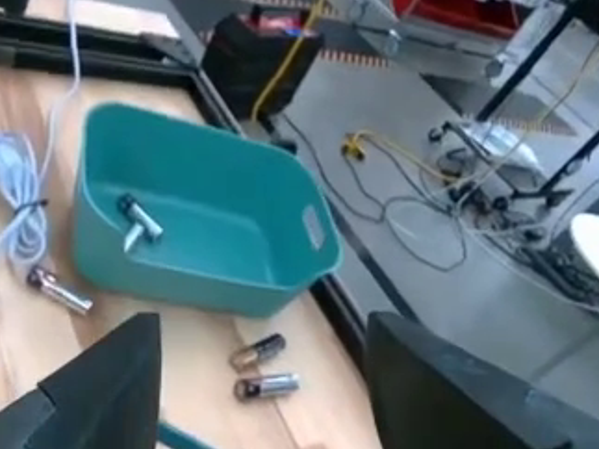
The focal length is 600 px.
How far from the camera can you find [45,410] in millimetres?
64

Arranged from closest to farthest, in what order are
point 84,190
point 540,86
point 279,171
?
point 84,190
point 279,171
point 540,86

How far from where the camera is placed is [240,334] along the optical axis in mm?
468

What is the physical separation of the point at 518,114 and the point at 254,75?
2187 millimetres

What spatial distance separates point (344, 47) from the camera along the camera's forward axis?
3906mm

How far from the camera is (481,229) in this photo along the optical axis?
294.0cm

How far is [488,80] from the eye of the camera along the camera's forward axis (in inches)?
177.99

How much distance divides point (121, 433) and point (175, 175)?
464mm

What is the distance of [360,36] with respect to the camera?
165.76 inches

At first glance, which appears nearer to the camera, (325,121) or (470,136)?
(325,121)

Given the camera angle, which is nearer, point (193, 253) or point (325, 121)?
point (193, 253)

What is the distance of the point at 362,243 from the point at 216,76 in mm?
840

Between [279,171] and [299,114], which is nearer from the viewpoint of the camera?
[279,171]

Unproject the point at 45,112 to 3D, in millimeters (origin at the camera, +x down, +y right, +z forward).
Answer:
(-106, -240, 538)

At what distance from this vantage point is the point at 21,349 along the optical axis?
1.178 feet

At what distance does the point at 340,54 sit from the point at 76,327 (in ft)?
11.702

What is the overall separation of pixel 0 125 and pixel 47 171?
66 mm

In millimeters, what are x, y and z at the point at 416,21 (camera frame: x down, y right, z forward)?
(-1354, 754, 4190)

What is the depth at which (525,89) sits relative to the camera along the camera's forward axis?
420.2 cm

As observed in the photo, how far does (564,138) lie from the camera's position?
13.394 ft

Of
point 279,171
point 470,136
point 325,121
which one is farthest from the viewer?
point 470,136

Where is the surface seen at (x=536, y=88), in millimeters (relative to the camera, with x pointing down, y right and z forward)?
(-881, 1507, 4179)

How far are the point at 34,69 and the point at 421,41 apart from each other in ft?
13.651
